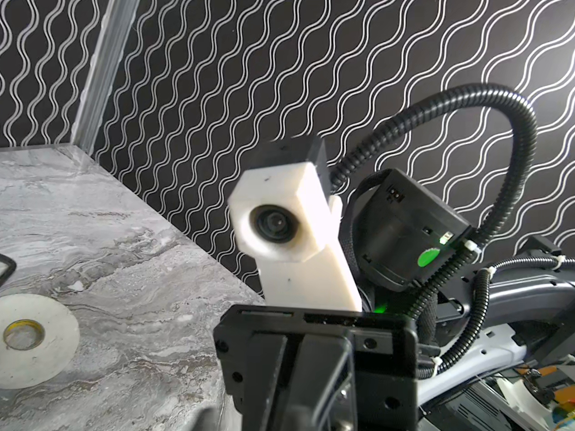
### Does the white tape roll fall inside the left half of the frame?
yes

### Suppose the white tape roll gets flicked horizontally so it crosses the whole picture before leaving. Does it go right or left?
right

